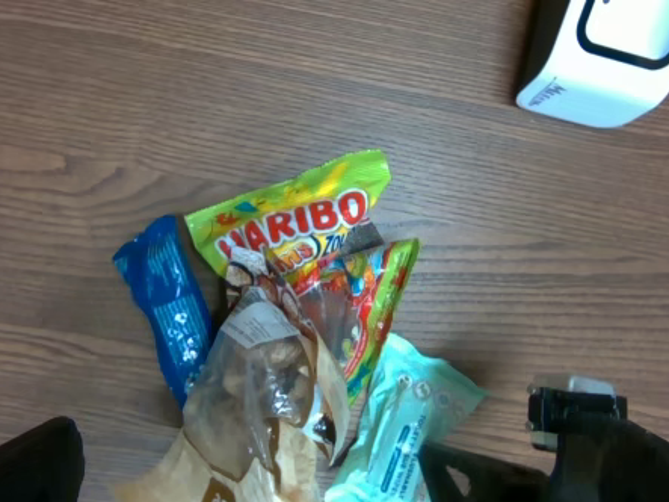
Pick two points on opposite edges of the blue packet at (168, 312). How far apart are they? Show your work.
Actual size ≈ 3.7 cm
Endpoints: (149, 321), (203, 298)
Size in the image = √((203 − 149)² + (321 − 298)²) = 59 px
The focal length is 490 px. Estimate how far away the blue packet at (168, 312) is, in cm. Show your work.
Depth = focal length × actual size / size in the image = 490 × 3.7 / 59 = 30.7 cm
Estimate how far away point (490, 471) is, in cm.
26.6
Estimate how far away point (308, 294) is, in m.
0.308
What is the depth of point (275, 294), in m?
0.302
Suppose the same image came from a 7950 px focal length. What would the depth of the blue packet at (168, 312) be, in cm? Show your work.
Depth = focal length × actual size / size in the image = 7950 × 3.7 / 59 = 498.6 cm
